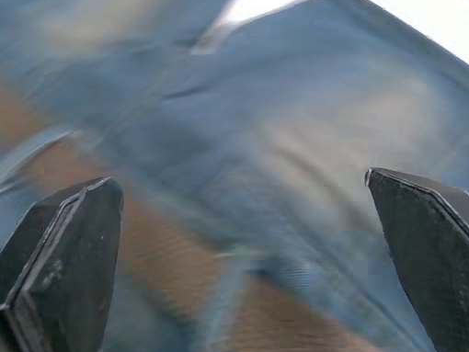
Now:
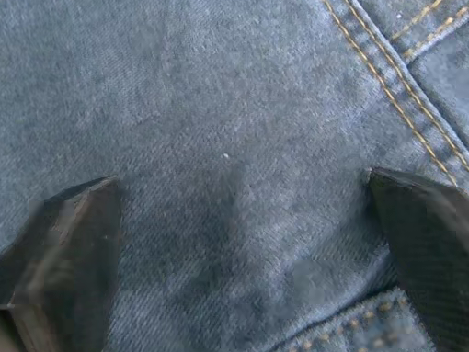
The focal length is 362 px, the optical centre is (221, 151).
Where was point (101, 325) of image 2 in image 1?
on the gripper
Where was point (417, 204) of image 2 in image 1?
on the gripper
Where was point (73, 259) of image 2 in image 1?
on the gripper
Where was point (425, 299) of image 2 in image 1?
on the gripper
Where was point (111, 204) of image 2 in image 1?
on the gripper
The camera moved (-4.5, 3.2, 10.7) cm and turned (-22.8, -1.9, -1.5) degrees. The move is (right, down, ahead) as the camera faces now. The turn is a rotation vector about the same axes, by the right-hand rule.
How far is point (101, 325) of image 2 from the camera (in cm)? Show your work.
In image 1: it moves with the camera, so can't triangulate
Estimated depth ~ 7.2 cm
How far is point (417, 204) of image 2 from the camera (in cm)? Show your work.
In image 1: it moves with the camera, so can't triangulate
Estimated depth ~ 7.7 cm
